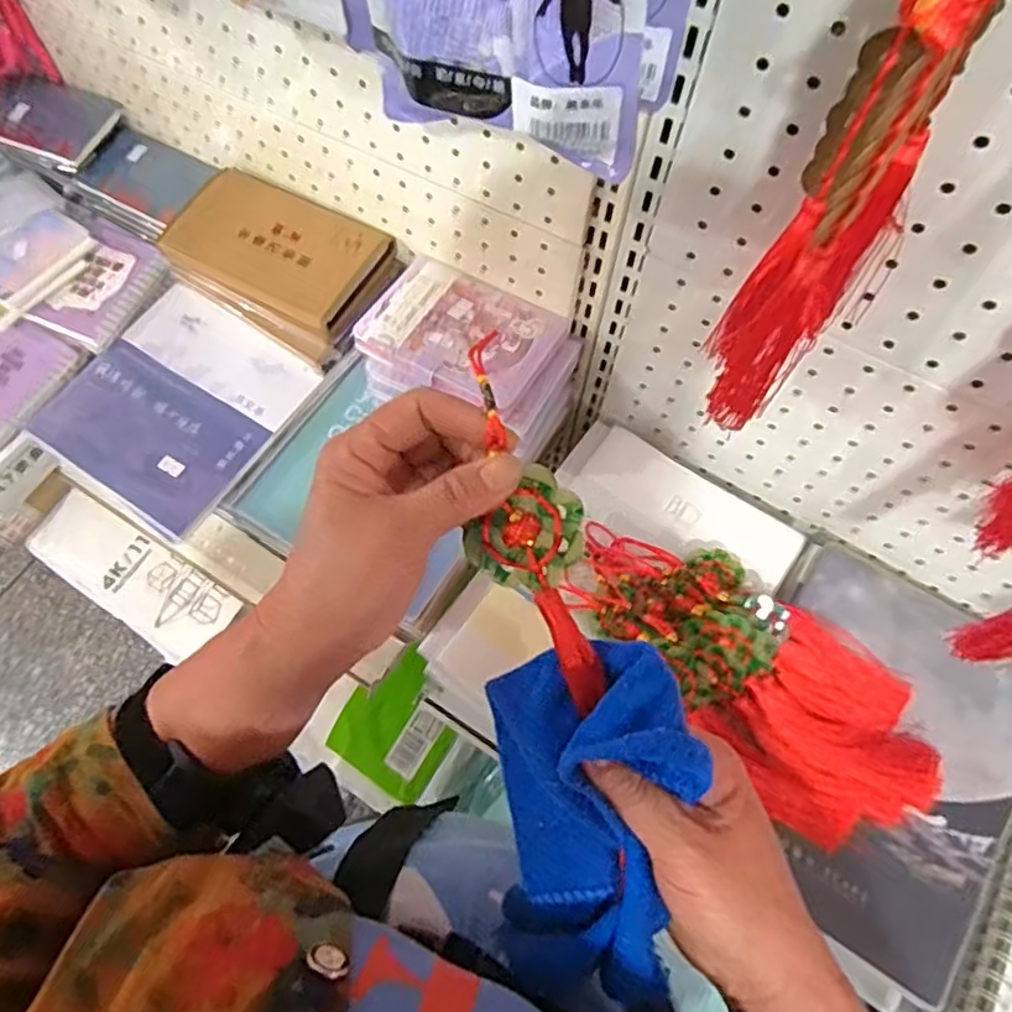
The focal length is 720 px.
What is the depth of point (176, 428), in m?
0.616
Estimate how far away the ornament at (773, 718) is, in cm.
51.8
